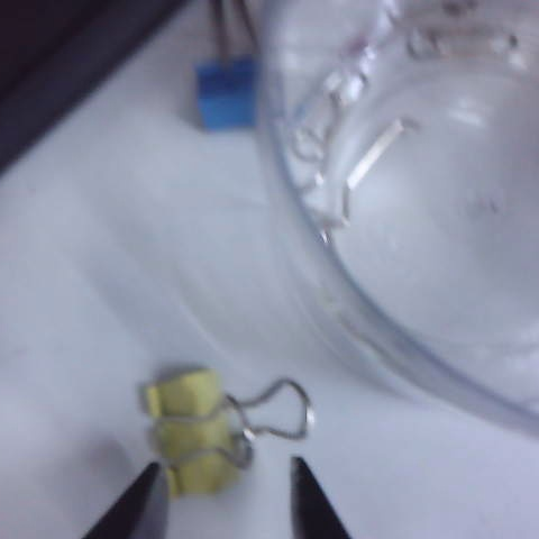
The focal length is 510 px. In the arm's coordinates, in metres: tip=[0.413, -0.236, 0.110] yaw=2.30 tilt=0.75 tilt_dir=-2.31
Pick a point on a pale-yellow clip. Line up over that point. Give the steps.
Pale-yellow clip: at (193, 434)
Spot straight below the gripper: (250, 456)
Offset right in the image ≈ -0.013 m
Offset up in the image ≈ 0.005 m
Image right, in the arm's axes = (cos(yaw), sin(yaw)) = (cos(2.30), sin(2.30)) = (-0.666, 0.746)
Image up, in the arm's axes = (-sin(yaw), cos(yaw)) = (-0.746, -0.666)
Move = offset right × image right + offset up × image up = -0.013 × (-0.666, 0.746) + 0.005 × (-0.746, -0.666) = (0.005, -0.013) m
Target = tip + move = (0.413, -0.236) + (0.005, -0.013) = (0.418, -0.249) m
Distance to move = √(0.005² + (-0.013)²) = 0.014 m
Already lined up (within 0.02 m)? 0.014 < 0.02, so yes
